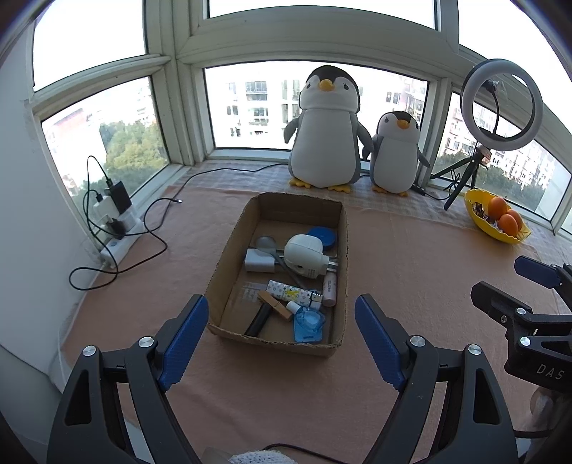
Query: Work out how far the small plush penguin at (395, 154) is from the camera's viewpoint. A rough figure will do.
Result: 441 mm
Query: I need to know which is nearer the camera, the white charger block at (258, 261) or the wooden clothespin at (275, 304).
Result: The wooden clothespin
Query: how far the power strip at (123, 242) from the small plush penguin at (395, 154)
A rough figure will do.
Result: 638 mm
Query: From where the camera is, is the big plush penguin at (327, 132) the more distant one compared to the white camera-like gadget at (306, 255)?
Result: Yes
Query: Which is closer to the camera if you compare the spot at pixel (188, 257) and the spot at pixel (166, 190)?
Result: The spot at pixel (188, 257)
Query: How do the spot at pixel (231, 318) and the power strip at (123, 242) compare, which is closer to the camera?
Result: The spot at pixel (231, 318)
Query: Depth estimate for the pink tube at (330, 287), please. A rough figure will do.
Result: 298 mm
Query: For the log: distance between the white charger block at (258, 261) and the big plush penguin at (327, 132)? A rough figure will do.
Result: 317 mm
